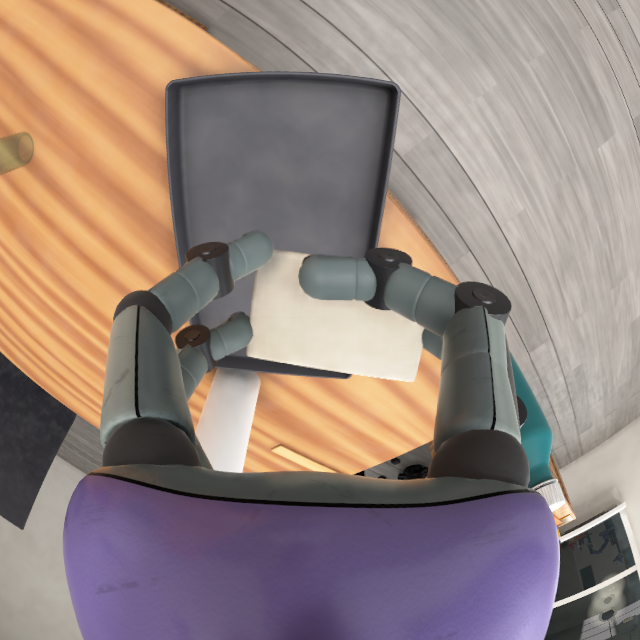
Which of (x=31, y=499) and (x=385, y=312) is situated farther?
(x=31, y=499)

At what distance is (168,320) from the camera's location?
8.2cm

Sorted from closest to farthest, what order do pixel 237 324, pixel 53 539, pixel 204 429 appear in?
pixel 237 324, pixel 204 429, pixel 53 539

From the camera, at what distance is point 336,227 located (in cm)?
26.4

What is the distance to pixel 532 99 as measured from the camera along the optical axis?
67.9cm

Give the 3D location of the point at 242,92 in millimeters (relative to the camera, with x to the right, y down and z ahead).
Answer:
(-62, -182, 193)

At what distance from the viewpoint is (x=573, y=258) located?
1023 mm

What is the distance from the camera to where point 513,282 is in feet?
3.67

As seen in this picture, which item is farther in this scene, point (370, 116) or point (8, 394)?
point (8, 394)

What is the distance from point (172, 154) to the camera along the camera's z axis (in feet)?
0.68

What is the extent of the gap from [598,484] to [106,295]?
3.99 m

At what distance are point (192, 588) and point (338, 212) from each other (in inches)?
10.46

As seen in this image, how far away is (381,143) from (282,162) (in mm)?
83

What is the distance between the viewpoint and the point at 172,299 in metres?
0.08

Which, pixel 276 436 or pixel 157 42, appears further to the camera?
pixel 276 436

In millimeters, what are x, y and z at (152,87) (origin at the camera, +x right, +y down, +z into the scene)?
(-145, -202, 184)

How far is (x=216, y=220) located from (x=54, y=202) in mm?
214

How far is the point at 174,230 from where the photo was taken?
0.24m

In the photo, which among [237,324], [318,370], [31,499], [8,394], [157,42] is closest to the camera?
[237,324]

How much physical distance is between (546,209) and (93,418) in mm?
1555

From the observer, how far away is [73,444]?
233.2 cm

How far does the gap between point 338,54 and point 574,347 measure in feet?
5.96

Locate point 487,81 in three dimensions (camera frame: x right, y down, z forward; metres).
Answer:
(0.540, -0.770, 0.674)
